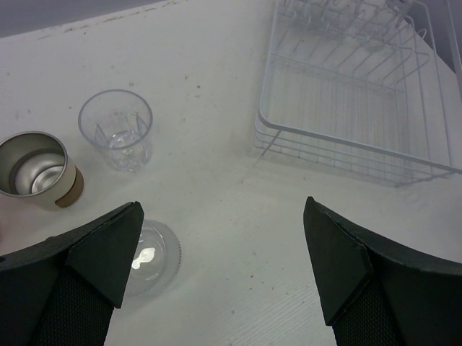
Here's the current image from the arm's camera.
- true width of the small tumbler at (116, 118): 4 inches
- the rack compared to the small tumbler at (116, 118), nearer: the small tumbler
